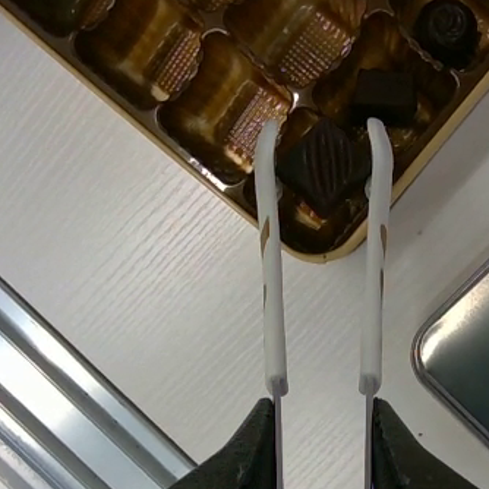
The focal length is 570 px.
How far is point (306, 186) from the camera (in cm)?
19.1
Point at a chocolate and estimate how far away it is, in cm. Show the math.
Location: (445, 25)
Endpoints: (419, 16), (477, 45)
Span in pixels = √((477 - 419)² + (45 - 16)²) = 65 px
Physical span ≈ 2.5 cm
Distance = focal length × physical span / span in pixels = 570 × 2.5 / 65 = 21.9 cm
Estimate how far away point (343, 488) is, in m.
0.287
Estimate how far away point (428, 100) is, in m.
0.222
